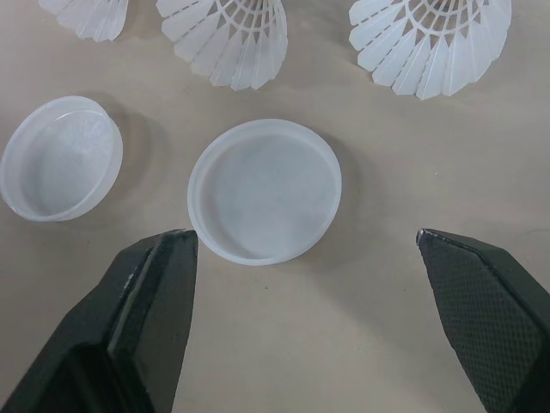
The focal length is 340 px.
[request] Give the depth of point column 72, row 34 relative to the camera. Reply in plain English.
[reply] That's 219 mm.
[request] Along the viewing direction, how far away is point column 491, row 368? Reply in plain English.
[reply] The depth is 68 mm.
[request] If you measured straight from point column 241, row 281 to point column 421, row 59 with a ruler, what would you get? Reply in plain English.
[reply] It comes to 129 mm.
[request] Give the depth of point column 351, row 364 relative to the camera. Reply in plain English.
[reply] The depth is 125 mm.
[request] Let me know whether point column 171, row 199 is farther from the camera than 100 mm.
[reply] Yes
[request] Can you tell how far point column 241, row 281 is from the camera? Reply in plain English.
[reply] About 145 mm.
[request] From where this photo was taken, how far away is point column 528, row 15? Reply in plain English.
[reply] 160 mm from the camera.
